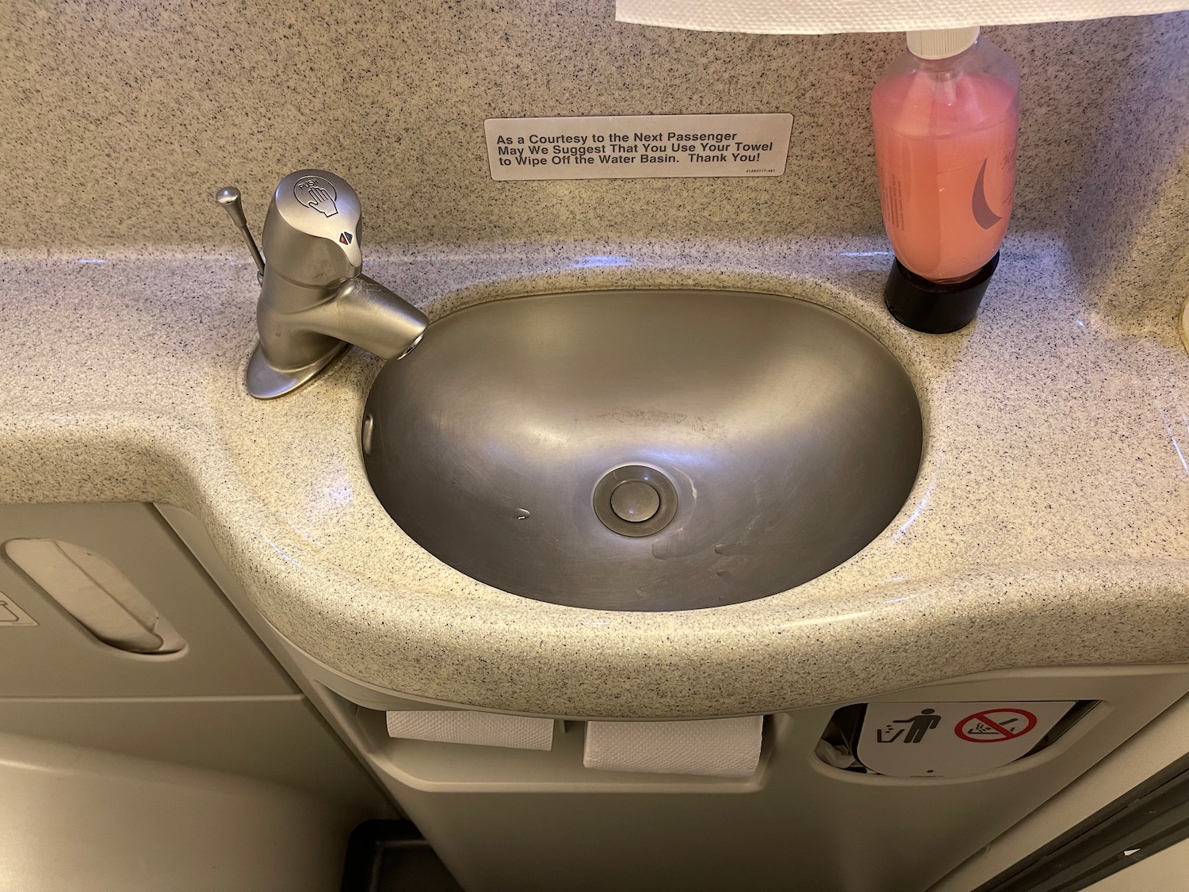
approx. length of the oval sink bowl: 0.310 metres
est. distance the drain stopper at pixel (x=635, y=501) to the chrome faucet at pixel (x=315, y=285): 0.216 metres
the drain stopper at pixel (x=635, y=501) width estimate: 0.047 metres
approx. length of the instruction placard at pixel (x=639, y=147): 0.161 metres
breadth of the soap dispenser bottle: 0.062 metres
